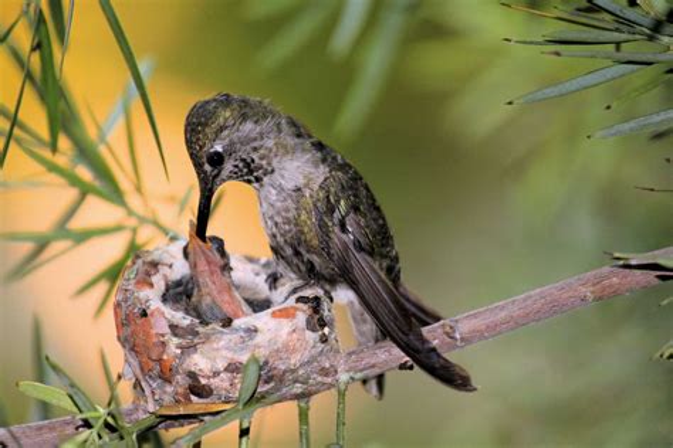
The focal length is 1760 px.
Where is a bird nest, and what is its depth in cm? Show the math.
Location: (220, 338)
Edge pixels: (115, 315), (337, 343)
Size in the image = sqrt((337 - 115)**2 + (343 - 315)**2) = 224 px
Real size ~ 4.2 cm
Depth = focal length * real size / size in the image = 1760 * 4.2 / 224 = 33.0 cm
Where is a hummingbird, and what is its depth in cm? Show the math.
Location: (315, 221)
Edge pixels: (205, 99), (466, 389)
Size in the image = sqrt((466 - 205)**2 + (389 - 99)**2) = 390 px
Real size ~ 7.9 cm
Depth = focal length * real size / size in the image = 1760 * 7.9 / 390 = 35.7 cm
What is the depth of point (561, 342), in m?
0.32
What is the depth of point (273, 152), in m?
0.36
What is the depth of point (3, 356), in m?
0.47
